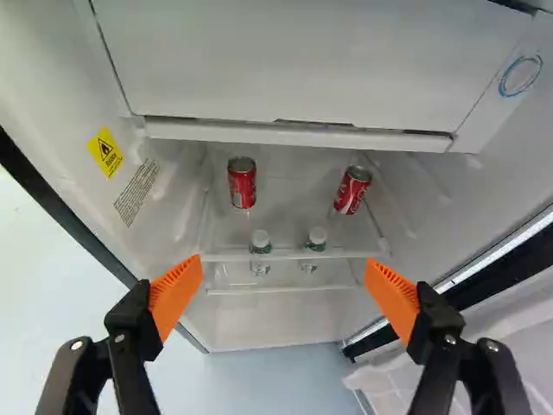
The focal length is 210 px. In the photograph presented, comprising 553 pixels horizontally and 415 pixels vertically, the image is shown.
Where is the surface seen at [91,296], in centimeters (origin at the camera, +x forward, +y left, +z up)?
(64.1, 61.4, -25.4)

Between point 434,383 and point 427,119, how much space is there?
9.02 inches

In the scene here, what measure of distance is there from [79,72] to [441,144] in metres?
0.341

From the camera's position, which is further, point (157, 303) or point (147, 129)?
point (147, 129)

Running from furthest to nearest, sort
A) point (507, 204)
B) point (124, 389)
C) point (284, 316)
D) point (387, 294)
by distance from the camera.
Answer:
point (284, 316)
point (507, 204)
point (387, 294)
point (124, 389)

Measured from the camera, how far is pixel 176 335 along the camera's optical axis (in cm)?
60.5

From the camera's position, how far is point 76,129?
137 millimetres

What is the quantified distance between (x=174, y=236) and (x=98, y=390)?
0.711 ft

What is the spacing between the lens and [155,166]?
23.9 cm

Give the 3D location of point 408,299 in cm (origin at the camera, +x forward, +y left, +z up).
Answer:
(12.6, -7.6, -5.1)

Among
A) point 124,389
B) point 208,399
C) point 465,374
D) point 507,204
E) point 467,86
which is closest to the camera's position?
point 124,389

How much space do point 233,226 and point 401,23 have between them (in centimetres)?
55.1

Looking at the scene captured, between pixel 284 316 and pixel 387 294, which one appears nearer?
pixel 387 294

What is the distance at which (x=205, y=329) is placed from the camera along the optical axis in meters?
0.496

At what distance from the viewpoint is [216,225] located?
0.566 metres

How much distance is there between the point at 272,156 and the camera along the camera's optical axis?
1.697 ft

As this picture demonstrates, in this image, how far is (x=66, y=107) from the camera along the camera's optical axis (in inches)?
5.09

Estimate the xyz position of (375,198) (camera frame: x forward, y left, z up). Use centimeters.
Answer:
(47.1, -20.7, 4.0)

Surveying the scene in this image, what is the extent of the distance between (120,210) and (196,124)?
105 mm

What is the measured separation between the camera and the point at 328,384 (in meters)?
0.575

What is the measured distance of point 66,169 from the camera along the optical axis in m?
0.131

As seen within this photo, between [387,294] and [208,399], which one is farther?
[208,399]

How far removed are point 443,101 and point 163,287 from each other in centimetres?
29.1
